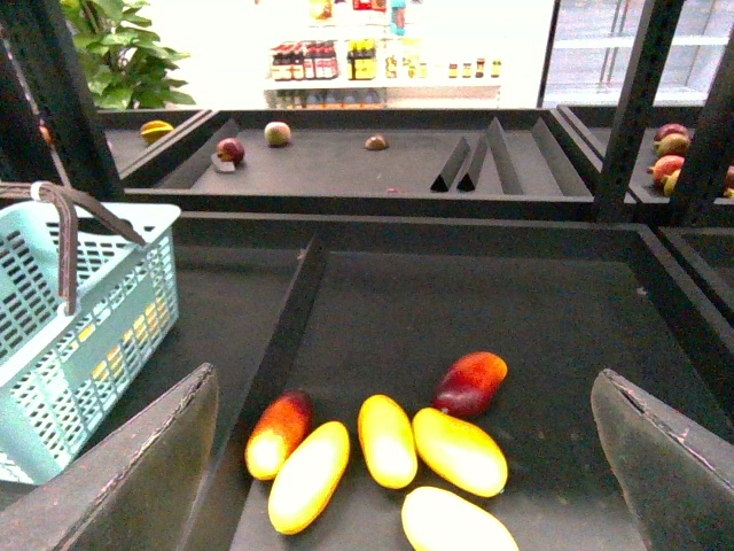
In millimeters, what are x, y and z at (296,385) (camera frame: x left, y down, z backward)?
(98, 143, -630)

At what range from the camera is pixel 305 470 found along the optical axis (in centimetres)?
47.7

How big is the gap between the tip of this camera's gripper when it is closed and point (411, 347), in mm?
599

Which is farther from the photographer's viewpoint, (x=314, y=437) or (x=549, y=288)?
(x=549, y=288)

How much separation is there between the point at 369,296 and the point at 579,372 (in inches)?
13.96

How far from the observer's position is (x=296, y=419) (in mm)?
538

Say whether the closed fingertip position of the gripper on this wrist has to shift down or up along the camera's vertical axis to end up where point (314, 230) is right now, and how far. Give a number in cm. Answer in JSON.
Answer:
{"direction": "up", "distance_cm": 12.6}

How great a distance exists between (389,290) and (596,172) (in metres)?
0.64

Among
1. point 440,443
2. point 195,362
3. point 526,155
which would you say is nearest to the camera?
point 440,443

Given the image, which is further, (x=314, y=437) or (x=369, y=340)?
(x=369, y=340)

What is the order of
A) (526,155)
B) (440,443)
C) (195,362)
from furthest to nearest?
(526,155) > (195,362) > (440,443)

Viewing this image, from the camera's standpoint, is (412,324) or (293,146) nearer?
(412,324)

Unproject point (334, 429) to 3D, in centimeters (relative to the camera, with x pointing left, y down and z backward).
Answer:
(3.8, 17.0, -52.3)

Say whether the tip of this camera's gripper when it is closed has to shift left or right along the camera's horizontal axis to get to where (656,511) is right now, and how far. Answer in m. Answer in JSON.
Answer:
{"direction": "right", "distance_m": 0.045}

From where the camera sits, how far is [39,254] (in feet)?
2.35

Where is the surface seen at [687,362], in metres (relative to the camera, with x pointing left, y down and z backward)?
(-0.464, 0.117, -0.655)

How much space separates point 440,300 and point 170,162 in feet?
3.35

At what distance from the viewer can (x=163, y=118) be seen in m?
1.80

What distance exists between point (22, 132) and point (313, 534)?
884 millimetres

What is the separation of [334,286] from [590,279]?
0.47m

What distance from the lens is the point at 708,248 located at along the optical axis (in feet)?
2.75

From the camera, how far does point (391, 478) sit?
1.587ft

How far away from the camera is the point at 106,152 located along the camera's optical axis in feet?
3.11

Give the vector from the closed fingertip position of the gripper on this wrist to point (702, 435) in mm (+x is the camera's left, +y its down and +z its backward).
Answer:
(-49, 4, 24)

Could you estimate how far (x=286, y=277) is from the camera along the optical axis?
2.845 ft

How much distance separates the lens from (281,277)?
34.15 inches

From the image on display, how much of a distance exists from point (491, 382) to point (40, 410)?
1.663 ft
